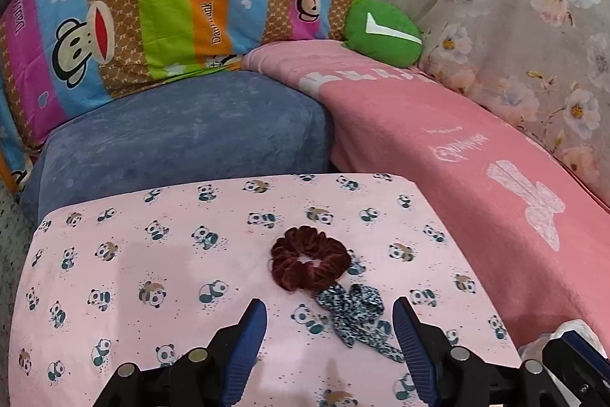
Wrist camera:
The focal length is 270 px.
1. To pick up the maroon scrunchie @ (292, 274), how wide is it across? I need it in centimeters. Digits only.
7.5
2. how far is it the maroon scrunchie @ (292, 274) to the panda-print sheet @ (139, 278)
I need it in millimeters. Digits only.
173
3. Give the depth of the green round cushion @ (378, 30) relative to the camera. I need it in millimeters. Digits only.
814
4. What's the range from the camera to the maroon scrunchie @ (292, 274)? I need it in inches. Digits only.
9.8
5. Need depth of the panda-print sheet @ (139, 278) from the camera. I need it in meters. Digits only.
0.231
